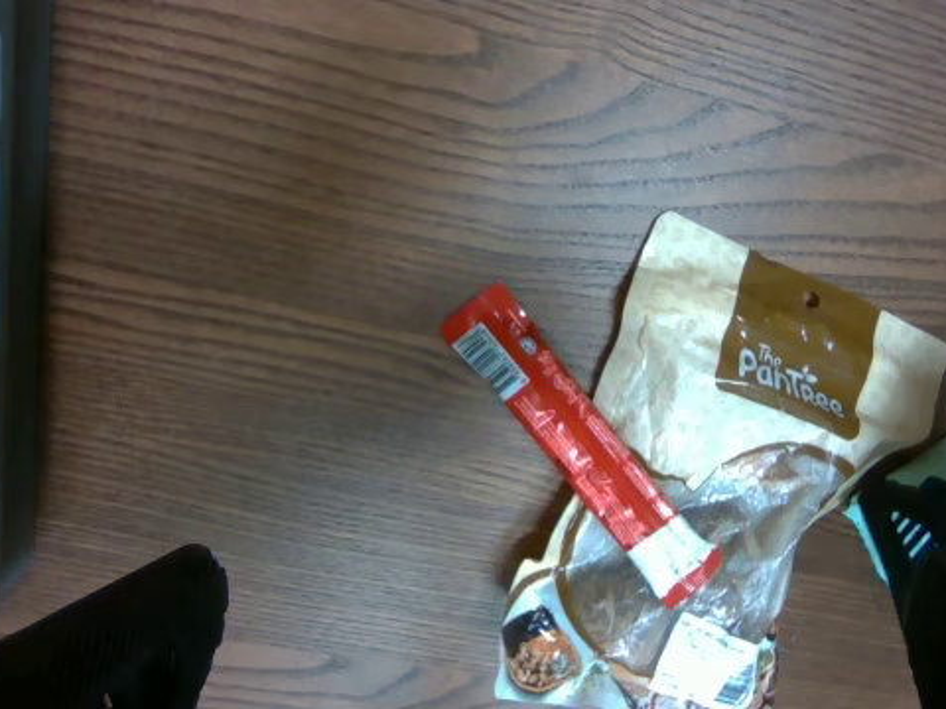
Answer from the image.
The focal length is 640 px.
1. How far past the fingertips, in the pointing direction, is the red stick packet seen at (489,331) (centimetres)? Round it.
About 17 centimetres.
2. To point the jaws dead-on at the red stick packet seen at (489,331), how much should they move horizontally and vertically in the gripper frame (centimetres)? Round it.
Left 3 centimetres, then down 4 centimetres.
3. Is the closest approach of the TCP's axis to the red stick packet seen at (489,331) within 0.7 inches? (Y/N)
N.
